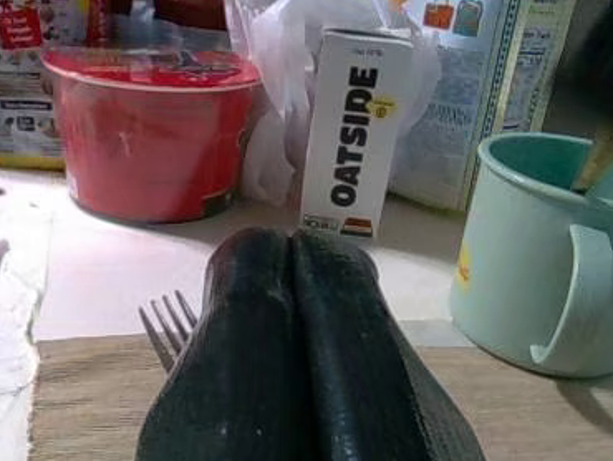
Q: distance between the small Oatside carton at (358, 133) and the spot at (264, 12)?
(A) 5.8 centimeters
(B) 8.2 centimeters
B
Q: distance between the spot at (403, 108) and the red bowl at (153, 126)?
(A) 7.0 centimeters
(B) 14.0 centimeters
B
Q: distance between the spot at (7, 234) and the spot at (68, 80)?
(A) 6.3 centimeters
(B) 9.0 centimeters
B
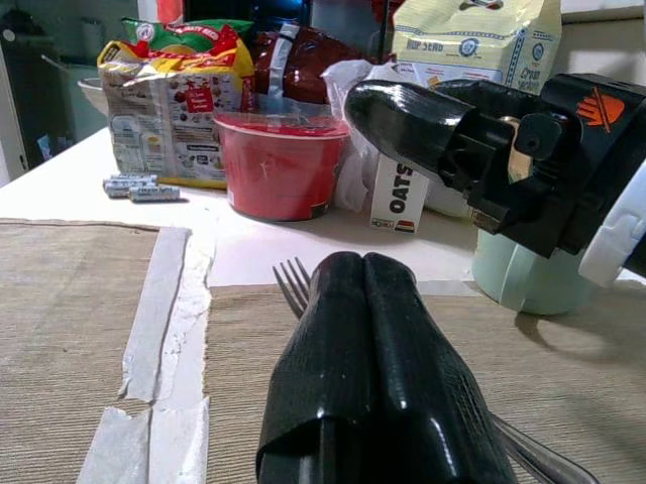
Q: distance between the spot at (417, 312) and the spot at (85, 289)?
(A) 14.4 centimeters
(B) 5.0 centimeters
(C) 24.4 centimeters
(D) 8.5 centimeters
C
Q: distance between the tines at (294, 282) and the spot at (513, 457)?
(A) 8.0 centimeters
(B) 16.5 centimeters
(C) 33.8 centimeters
B
Q: distance between the spot at (507, 400) and the spot at (478, 362)?
(A) 12.5 centimeters
(B) 5.9 centimeters
(C) 1.3 centimeters
(D) 2.8 centimeters
D
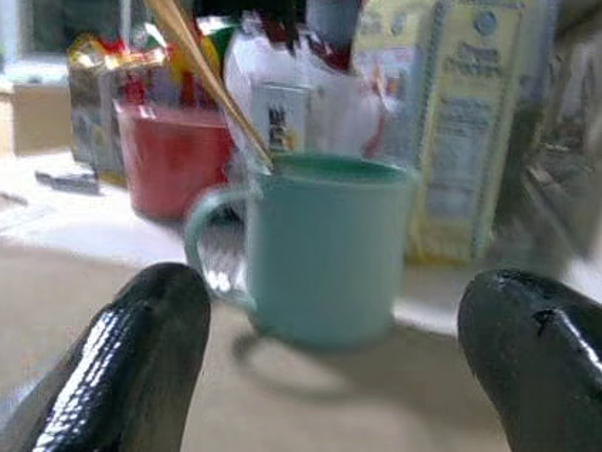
Q: distance between the spot at (19, 275) and the spot at (572, 354)?
(A) 31.7 centimeters
(B) 21.2 centimeters
(C) 14.2 centimeters
A
Q: distance between the spot at (102, 350) and the spot at (272, 328)?
(A) 34.9 centimeters
(B) 56.9 centimeters
(C) 21.4 centimeters
C
Q: distance between the spot at (19, 264) and the spot at (58, 289)?
(A) 5.1 centimeters
(B) 8.2 centimeters
A
